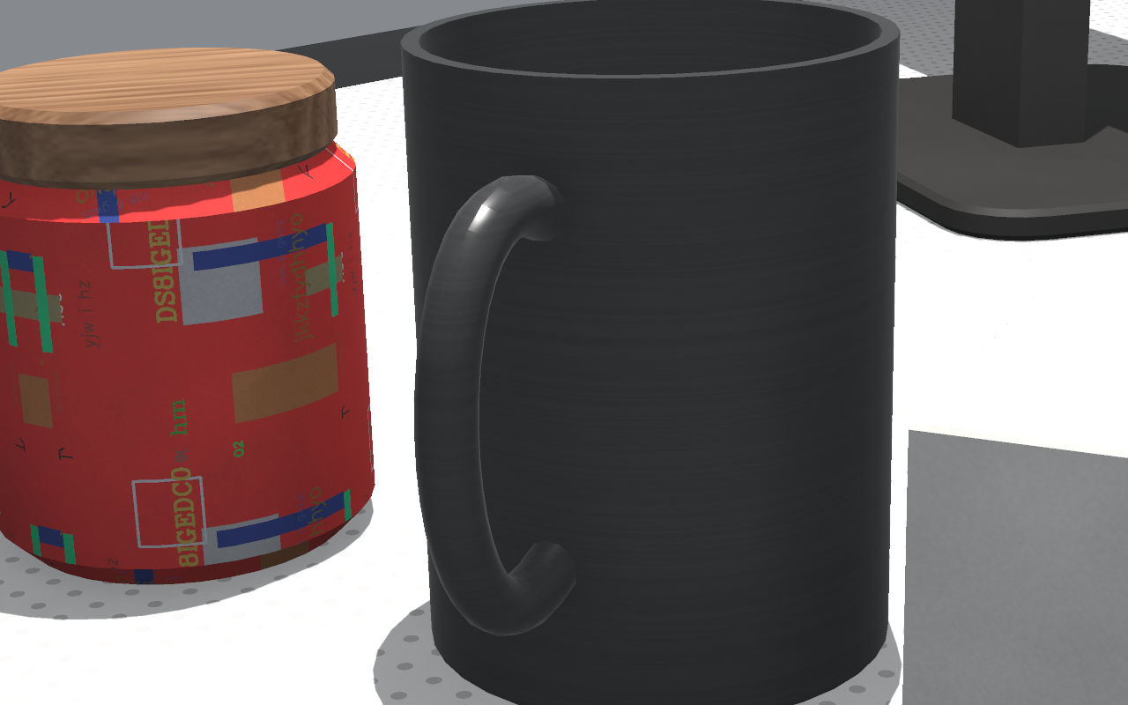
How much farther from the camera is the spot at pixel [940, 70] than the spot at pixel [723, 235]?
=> 59.3 cm
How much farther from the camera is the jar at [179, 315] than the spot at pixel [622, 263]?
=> 6.5 cm
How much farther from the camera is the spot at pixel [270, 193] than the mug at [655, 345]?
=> 6.5 cm
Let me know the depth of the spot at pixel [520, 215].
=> 32.4 cm
